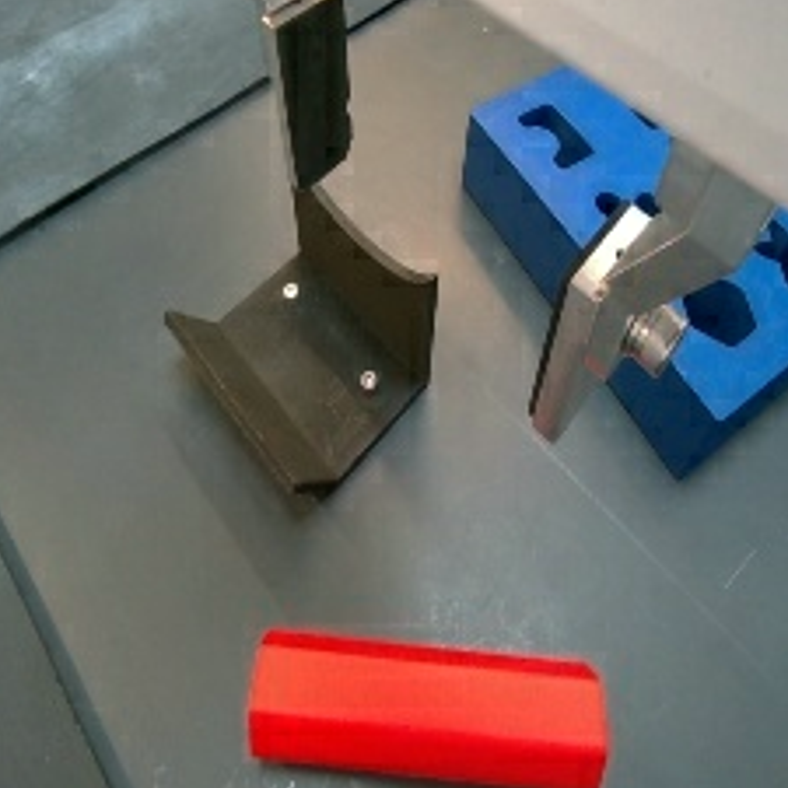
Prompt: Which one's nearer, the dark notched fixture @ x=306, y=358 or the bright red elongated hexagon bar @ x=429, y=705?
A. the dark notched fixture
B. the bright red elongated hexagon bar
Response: B.

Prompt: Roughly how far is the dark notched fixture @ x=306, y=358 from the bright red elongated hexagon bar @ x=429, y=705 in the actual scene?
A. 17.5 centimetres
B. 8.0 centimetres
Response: A.

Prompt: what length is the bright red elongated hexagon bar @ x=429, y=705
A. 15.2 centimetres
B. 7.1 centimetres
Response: A.

